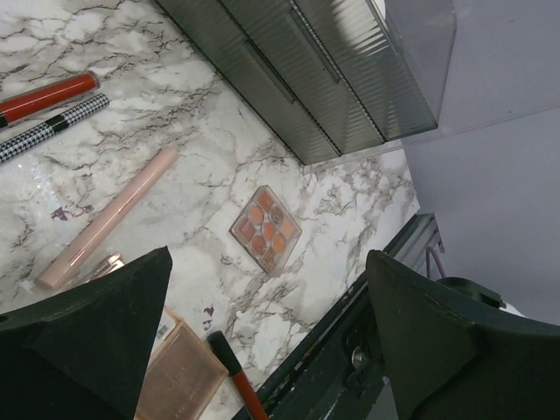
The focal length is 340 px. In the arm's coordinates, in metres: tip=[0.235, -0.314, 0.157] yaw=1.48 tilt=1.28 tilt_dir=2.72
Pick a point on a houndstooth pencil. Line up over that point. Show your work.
Houndstooth pencil: pixel (20, 143)
Where the gripper would land: (124, 275)
Gap right in the image ≈ -0.075 m
Gap up in the image ≈ 0.072 m
Image right, in the arm's axes = (cos(yaw), sin(yaw)) = (cos(1.48), sin(1.48)) = (0.091, 0.996)
Image up, in the arm's axes = (-sin(yaw), cos(yaw)) = (-0.996, 0.091)
Move = gap right * image right + gap up * image up = -0.075 * (0.091, 0.996) + 0.072 * (-0.996, 0.091) = (-0.079, -0.068) m
Target = tip + move = (0.235, -0.314) + (-0.079, -0.068) = (0.156, -0.382) m
Length of the move = sqrt((-0.079)^2 + (-0.068)^2) = 0.104 m
Lined up to begin with (within 0.02 m)? 0.104 >= 0.02, so no
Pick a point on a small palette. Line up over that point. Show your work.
Small palette: pixel (265, 229)
Where the gripper would land: (124, 275)
Gap right in the image ≈ 0.130 m
Gap up in the image ≈ 0.053 m
Image right, in the arm's axes = (cos(yaw), sin(yaw)) = (cos(1.48), sin(1.48)) = (0.091, 0.996)
Image up, in the arm's axes = (-sin(yaw), cos(yaw)) = (-0.996, 0.091)
Move = gap right * image right + gap up * image up = 0.130 * (0.091, 0.996) + 0.053 * (-0.996, 0.091) = (-0.041, 0.134) m
Target = tip + move = (0.235, -0.314) + (-0.041, 0.134) = (0.194, -0.180) m
Length of the move = sqrt((-0.041)^2 + 0.134^2) = 0.140 m
Lined up to begin with (within 0.02 m)? 0.140 >= 0.02, so no
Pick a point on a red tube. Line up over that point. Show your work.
Red tube: pixel (20, 107)
Where the gripper would land: (124, 275)
Gap right in the image ≈ -0.079 m
Gap up in the image ≈ 0.092 m
Image right, in the arm's axes = (cos(yaw), sin(yaw)) = (cos(1.48), sin(1.48)) = (0.091, 0.996)
Image up, in the arm's axes = (-sin(yaw), cos(yaw)) = (-0.996, 0.091)
Move = gap right * image right + gap up * image up = -0.079 * (0.091, 0.996) + 0.092 * (-0.996, 0.091) = (-0.099, -0.070) m
Target = tip + move = (0.235, -0.314) + (-0.099, -0.070) = (0.136, -0.384) m
Length of the move = sqrt((-0.099)^2 + (-0.070)^2) = 0.121 m
Lined up to begin with (within 0.02 m)? 0.121 >= 0.02, so no
